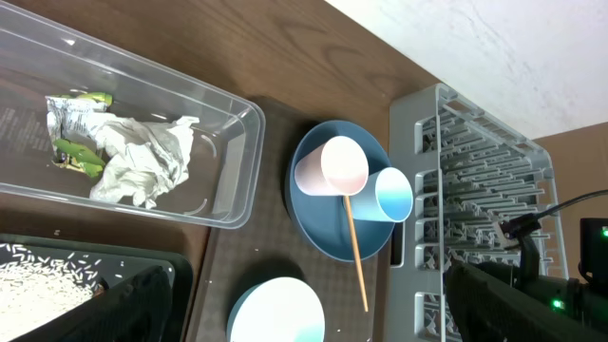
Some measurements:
the blue plate near (317, 214) depth estimate ... 0.458m
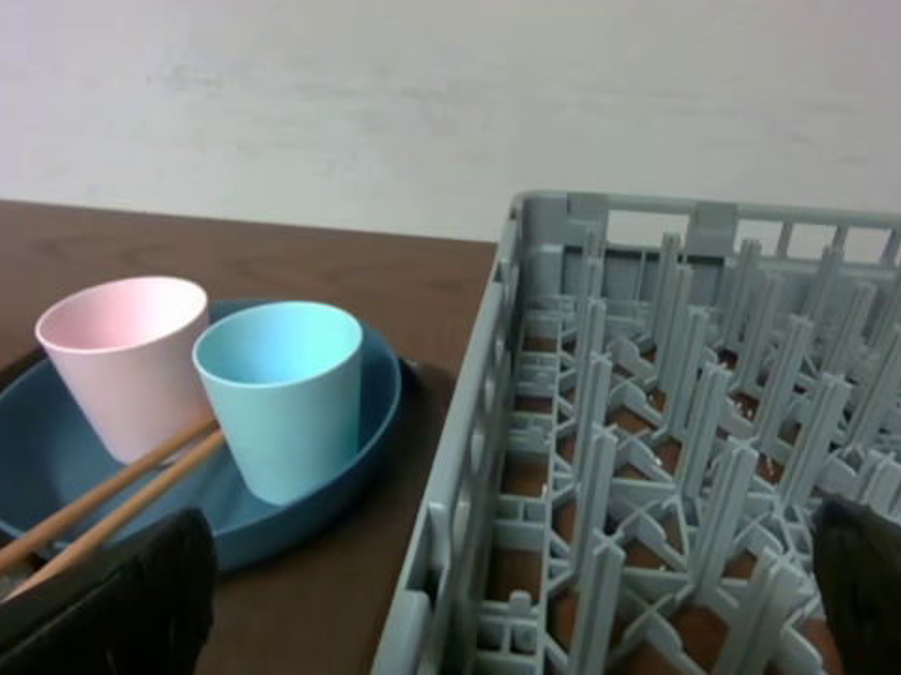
the blue plate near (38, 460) depth estimate ... 0.306m
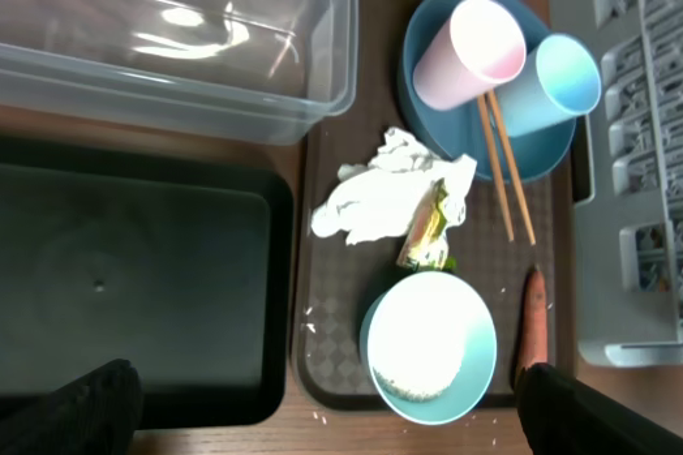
the blue plate near (449, 129) depth estimate ... 0.431m
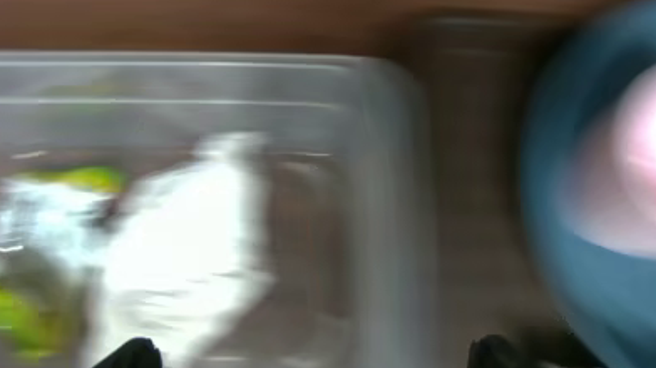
the blue plate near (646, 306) depth estimate ... 0.268m
